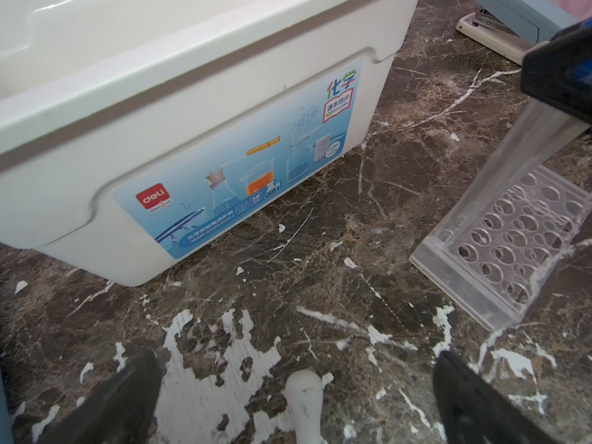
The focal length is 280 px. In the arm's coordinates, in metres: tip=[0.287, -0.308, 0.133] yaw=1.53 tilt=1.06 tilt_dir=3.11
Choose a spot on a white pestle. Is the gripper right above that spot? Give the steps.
White pestle: at (304, 411)
Spot straight below the gripper: (294, 387)
Gap right in the image ≈ 0.006 m
Gap up in the image ≈ -0.012 m
Image right, in the arm's axes = (cos(yaw), sin(yaw)) = (cos(1.53), sin(1.53)) = (0.041, 0.999)
Image up, in the arm's axes = (-sin(yaw), cos(yaw)) = (-0.999, 0.041)
Move = gap right · image right + gap up · image up = 0.006 · (0.041, 0.999) + (-0.012) · (-0.999, 0.041) = (0.012, 0.006) m
Goal = tip + move = (0.287, -0.308) + (0.012, 0.006) = (0.299, -0.302) m
Length of the move = √(0.012² + 0.006²) = 0.013 m
Lined up (within 0.02 m)? 0.013 < 0.02, so yes
